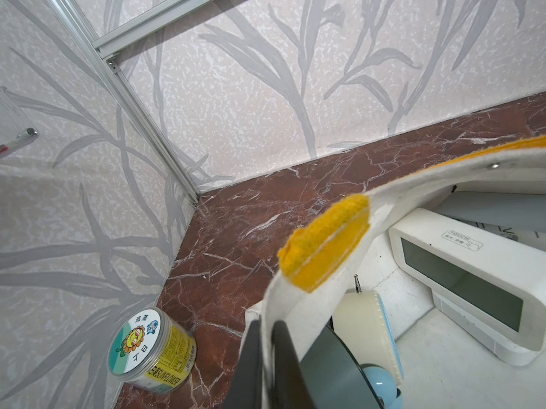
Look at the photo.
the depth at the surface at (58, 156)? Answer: approximately 40.0 centimetres
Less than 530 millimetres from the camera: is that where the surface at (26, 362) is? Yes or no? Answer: yes
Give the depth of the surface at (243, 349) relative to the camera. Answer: approximately 7.8 centimetres
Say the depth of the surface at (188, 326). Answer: approximately 39.1 centimetres
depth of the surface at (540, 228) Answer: approximately 19.4 centimetres
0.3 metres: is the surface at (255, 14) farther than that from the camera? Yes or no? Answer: yes
